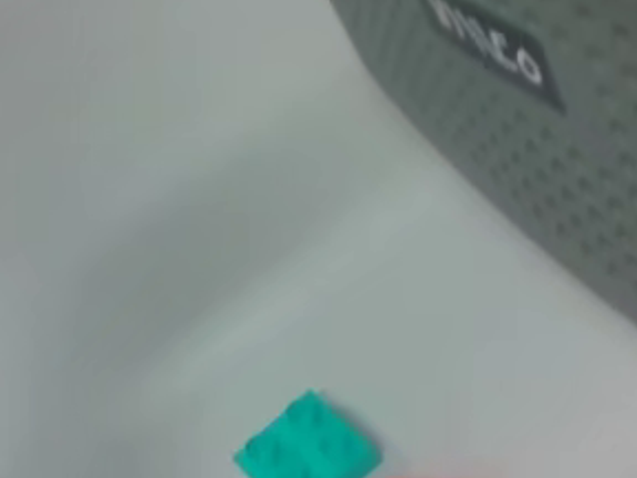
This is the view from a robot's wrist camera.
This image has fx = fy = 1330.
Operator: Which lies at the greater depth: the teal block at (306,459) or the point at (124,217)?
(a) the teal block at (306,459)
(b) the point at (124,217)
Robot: (b) the point at (124,217)
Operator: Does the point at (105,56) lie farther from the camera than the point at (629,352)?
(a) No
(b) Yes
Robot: (b) Yes
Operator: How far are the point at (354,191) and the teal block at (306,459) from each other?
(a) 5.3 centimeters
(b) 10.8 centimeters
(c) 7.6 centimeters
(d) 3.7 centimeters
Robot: (b) 10.8 centimeters
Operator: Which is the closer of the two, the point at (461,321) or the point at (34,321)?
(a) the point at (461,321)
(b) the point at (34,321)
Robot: (a) the point at (461,321)
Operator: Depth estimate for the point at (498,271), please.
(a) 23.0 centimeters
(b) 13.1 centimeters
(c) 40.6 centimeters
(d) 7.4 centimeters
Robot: (c) 40.6 centimeters
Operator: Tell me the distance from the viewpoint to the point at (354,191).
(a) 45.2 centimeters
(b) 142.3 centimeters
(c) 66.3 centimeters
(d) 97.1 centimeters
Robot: (a) 45.2 centimeters
